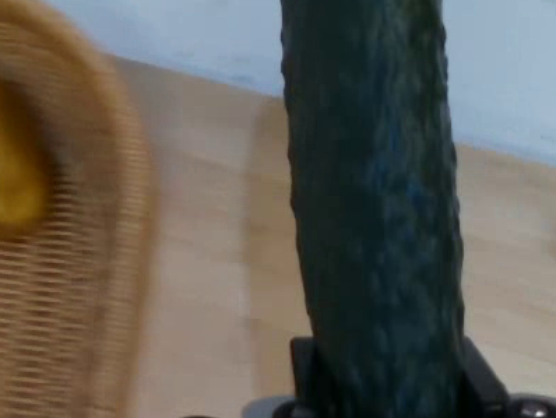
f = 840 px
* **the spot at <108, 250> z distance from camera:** 43 cm
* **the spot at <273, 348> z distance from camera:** 41 cm
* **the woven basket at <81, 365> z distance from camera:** 41 cm
